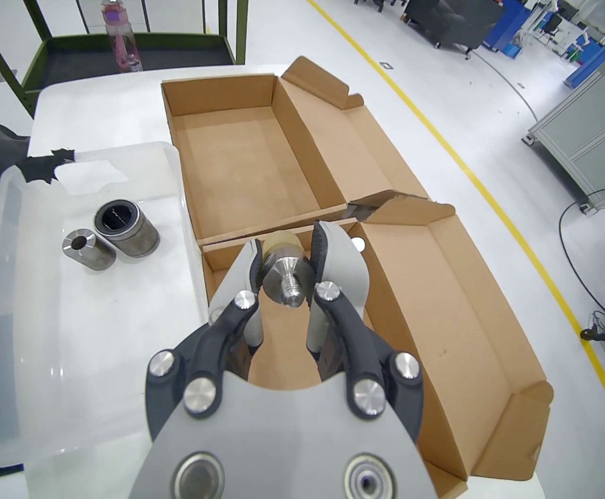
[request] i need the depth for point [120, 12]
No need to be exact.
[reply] About 23 inches
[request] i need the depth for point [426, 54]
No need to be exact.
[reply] About 97 inches
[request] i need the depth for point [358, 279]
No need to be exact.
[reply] About 4 inches
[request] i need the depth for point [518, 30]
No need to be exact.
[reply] About 119 inches
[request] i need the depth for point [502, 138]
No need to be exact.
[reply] About 78 inches
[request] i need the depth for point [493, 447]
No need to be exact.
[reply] About 9 inches
